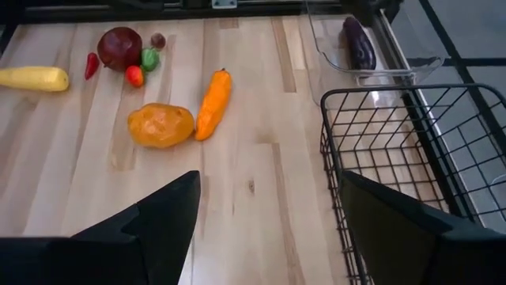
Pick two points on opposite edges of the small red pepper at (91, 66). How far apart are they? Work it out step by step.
Actual size ~ 4.5 cm
Edges: (90, 77), (94, 53)
Size in pixels = sqrt((94 - 90)**2 + (77 - 53)**2) = 24 px
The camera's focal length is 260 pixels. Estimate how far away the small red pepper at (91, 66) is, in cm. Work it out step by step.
Distance from the camera = focal length * actual size / size in pixels = 260 * 4.5 / 24 = 48.8 cm
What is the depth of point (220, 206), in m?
0.36
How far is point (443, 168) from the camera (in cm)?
37.1
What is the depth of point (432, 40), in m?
1.68
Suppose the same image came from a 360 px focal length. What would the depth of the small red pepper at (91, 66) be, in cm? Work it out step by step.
Distance from the camera = focal length * actual size / size in pixels = 360 * 4.5 / 24 = 67.5 cm
